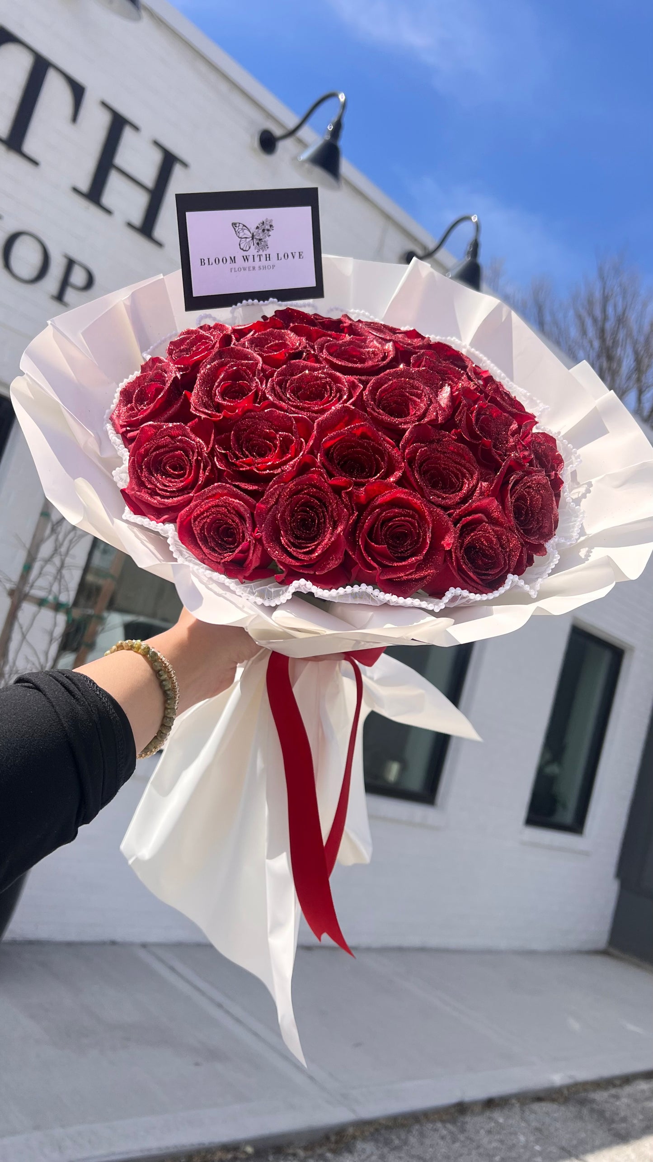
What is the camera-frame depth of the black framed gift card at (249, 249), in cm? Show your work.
Edge pixels: (180, 249), (321, 249)
Real span parallel to the image plane ≈ 22.1 cm
Span in pixels = 321 − 180 = 141 px
Focal length ≈ 880 px
Distance from the camera = focal length × real span / span in pixels = 880 × 22.1 / 141 = 137.9 cm
